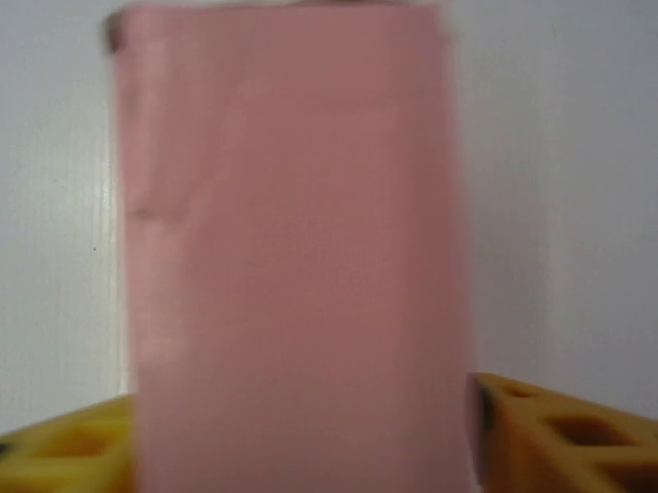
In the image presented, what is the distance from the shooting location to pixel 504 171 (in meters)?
0.149

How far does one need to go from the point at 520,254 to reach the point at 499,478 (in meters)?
0.090

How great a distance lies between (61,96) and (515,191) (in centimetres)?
17.6

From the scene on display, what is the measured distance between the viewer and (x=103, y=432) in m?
0.071

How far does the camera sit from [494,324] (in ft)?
0.482

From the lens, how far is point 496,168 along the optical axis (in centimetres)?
14.9

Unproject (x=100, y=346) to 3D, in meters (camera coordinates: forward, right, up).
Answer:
(0.149, -0.086, -0.038)

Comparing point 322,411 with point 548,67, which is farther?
point 548,67

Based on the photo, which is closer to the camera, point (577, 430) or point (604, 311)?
point (577, 430)

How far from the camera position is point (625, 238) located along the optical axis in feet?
0.483

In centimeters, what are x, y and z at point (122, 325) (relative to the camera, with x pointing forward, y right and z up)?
(14.9, -7.8, -3.0)

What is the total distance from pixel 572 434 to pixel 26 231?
0.182 metres

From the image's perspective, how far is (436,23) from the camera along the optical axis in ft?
0.494

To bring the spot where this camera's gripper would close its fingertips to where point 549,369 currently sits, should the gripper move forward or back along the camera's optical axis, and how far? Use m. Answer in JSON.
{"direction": "forward", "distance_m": 0.052}

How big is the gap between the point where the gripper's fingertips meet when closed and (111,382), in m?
0.100

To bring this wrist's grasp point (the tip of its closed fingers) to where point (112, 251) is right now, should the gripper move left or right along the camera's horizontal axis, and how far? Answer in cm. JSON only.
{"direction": "left", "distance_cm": 8.3}

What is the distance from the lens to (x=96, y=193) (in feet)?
0.494

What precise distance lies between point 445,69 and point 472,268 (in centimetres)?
7.5

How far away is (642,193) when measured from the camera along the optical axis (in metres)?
0.148

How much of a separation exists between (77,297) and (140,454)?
0.108 meters

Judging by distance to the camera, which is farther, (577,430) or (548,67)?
(548,67)

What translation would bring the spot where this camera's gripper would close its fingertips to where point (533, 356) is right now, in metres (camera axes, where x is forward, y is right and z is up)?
(0.053, 0.073, -0.005)

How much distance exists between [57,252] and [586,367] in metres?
0.202

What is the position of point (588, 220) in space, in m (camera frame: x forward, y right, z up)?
(0.148, 0.095, 0.010)

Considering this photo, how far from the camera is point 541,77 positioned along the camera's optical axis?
15.0cm
